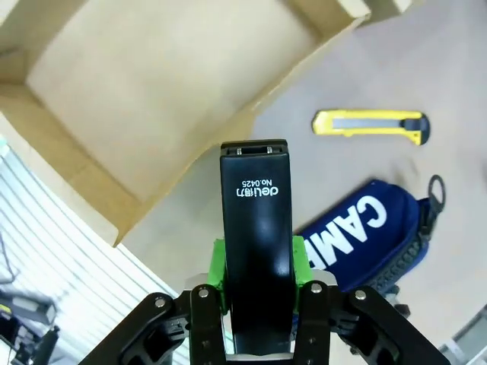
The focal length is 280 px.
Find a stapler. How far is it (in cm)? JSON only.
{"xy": [256, 220], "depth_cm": 10.7}
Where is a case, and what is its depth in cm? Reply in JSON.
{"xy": [365, 229], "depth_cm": 25.1}
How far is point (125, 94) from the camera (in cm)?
22.0
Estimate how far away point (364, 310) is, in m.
0.086
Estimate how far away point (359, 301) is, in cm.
9.1
